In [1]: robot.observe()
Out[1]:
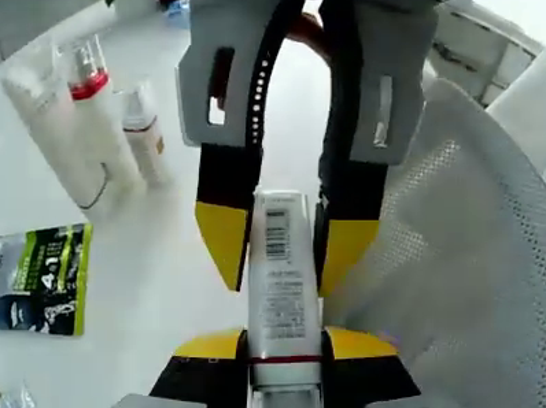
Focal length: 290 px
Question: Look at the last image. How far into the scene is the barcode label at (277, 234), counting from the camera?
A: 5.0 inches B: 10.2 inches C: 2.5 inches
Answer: A: 5.0 inches

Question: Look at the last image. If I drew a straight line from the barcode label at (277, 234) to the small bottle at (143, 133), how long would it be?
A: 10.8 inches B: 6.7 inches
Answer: B: 6.7 inches

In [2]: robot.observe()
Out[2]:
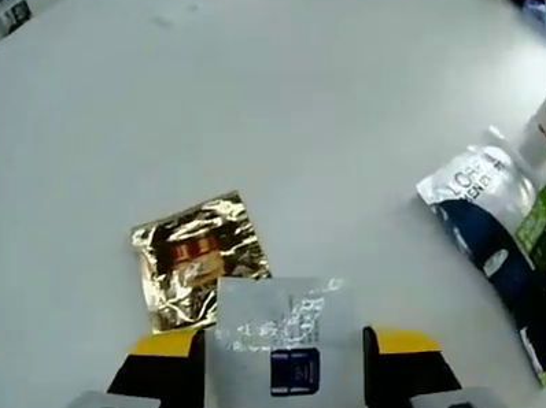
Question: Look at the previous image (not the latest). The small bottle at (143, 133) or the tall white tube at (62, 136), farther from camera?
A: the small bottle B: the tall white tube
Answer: A: the small bottle

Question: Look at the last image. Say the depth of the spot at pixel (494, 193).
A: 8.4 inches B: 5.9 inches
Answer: B: 5.9 inches

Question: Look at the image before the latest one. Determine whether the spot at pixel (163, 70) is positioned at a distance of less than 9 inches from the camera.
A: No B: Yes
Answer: A: No

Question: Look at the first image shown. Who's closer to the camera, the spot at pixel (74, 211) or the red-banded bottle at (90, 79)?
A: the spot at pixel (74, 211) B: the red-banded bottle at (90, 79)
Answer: B: the red-banded bottle at (90, 79)

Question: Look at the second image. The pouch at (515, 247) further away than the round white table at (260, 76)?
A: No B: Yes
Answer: A: No

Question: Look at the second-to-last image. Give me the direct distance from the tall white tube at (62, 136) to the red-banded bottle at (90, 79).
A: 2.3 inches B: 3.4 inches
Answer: A: 2.3 inches

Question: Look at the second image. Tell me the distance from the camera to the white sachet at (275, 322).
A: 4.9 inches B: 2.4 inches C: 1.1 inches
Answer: A: 4.9 inches

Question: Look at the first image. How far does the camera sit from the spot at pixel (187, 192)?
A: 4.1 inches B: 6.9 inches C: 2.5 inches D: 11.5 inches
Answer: D: 11.5 inches

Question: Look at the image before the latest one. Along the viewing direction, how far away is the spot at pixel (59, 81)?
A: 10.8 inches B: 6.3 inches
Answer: B: 6.3 inches

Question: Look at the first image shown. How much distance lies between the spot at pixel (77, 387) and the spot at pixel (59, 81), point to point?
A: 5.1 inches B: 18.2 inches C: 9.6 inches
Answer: C: 9.6 inches

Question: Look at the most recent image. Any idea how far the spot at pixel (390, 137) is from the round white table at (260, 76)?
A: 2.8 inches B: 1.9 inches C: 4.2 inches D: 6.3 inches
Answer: C: 4.2 inches

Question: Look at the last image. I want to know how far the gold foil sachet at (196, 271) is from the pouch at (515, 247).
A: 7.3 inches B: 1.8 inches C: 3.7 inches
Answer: A: 7.3 inches

